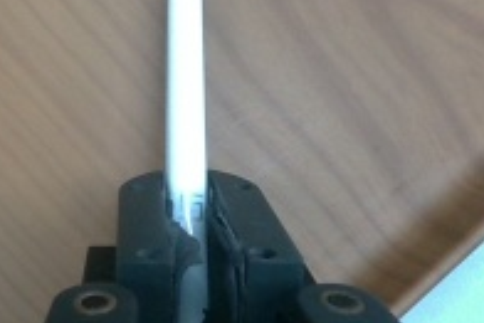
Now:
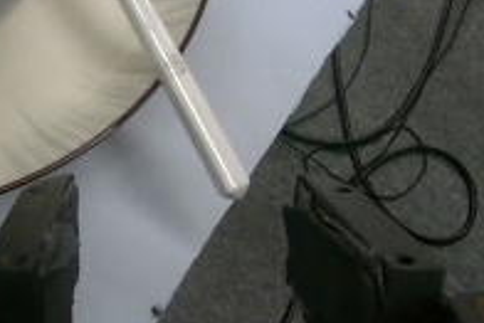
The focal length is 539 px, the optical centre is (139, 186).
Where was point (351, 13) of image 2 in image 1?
out of view
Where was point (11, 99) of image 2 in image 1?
out of view
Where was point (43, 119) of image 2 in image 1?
out of view
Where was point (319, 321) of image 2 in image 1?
on the gripper
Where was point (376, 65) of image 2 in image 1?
out of view
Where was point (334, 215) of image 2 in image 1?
on the gripper
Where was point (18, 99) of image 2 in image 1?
out of view
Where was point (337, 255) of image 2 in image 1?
on the gripper
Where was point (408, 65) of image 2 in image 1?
out of view
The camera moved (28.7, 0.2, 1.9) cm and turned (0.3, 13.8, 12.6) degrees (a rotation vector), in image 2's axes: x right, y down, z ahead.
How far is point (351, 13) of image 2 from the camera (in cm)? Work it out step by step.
Match in image 1: out of view, so can't triangulate
Estimated depth ≈ 19.4 cm
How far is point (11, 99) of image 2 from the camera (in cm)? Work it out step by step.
Match in image 1: out of view, so can't triangulate
Estimated depth ≈ 15.2 cm
